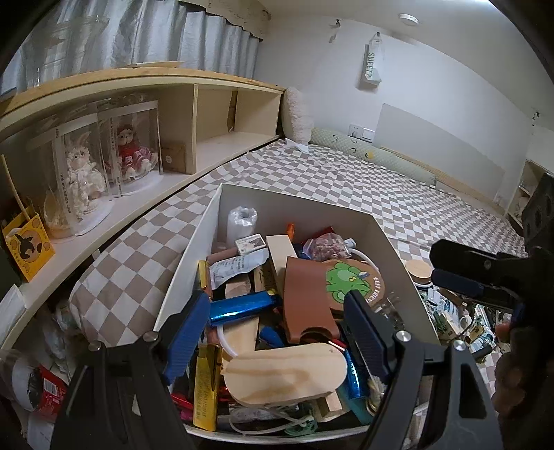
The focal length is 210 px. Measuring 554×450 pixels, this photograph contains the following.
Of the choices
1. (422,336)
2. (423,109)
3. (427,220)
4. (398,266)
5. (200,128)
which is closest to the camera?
(422,336)

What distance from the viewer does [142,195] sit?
0.418m

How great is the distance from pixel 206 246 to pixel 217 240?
0.077 m

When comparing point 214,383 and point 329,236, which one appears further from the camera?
point 329,236

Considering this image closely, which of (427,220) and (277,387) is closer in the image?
(277,387)

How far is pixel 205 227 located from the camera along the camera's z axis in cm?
25.6

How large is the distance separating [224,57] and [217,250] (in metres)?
1.084

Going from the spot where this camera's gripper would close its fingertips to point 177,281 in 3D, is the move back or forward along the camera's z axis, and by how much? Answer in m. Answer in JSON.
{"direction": "forward", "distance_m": 0.035}

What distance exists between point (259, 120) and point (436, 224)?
39.44 inches

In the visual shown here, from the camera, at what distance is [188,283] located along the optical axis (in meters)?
0.202

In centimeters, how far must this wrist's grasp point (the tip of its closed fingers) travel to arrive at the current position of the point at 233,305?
7.5

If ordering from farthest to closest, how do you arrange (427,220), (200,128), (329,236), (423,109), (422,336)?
(423,109), (200,128), (427,220), (329,236), (422,336)

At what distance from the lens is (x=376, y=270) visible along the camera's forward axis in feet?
0.847

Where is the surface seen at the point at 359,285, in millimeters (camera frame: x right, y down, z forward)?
(100, 57, 233)

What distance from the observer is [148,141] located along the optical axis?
43.5 centimetres

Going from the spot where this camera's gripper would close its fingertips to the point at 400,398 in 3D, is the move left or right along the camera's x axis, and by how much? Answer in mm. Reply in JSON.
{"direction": "right", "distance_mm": 37}

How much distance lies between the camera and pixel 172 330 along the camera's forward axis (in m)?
0.076

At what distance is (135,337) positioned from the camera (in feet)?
0.675

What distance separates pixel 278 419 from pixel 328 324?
9.8cm

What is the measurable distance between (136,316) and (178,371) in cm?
22.4

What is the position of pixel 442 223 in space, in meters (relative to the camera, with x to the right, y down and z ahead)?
(0.685, -0.057, 0.670)

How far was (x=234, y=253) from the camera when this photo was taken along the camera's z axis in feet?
0.953

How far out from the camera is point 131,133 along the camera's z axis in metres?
0.399

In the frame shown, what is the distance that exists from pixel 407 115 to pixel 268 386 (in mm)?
1523

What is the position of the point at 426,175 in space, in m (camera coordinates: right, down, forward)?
(0.976, -0.400, 1.076)

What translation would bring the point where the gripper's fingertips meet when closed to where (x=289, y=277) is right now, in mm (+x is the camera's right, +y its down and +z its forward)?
(15, 6, 85)
